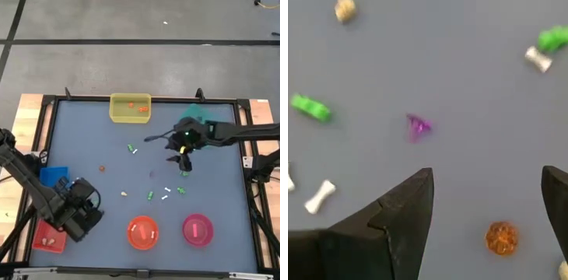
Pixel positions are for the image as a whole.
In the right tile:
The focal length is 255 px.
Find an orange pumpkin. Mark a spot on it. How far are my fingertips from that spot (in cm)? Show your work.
Where the fingertips would meet: pixel (487, 181), depth ≈ 10.9 cm
Orange pumpkin: pixel (502, 238), depth ≈ 17.8 cm
Ahead = object depth − fingertip depth = 17.8 − 10.9 = 6.9 cm
Right of the fingertips ≈ 1.7 cm
Down from the fingertips ≈ 5.2 cm
Straight-line distance = √(ahead² + right² + down²) = √(6.9² + 1.7² + 5.2²) = 8.8 cm
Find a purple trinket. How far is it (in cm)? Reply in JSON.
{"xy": [418, 127], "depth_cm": 21.2}
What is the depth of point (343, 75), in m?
0.231
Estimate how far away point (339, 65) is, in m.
0.234
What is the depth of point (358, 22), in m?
0.251
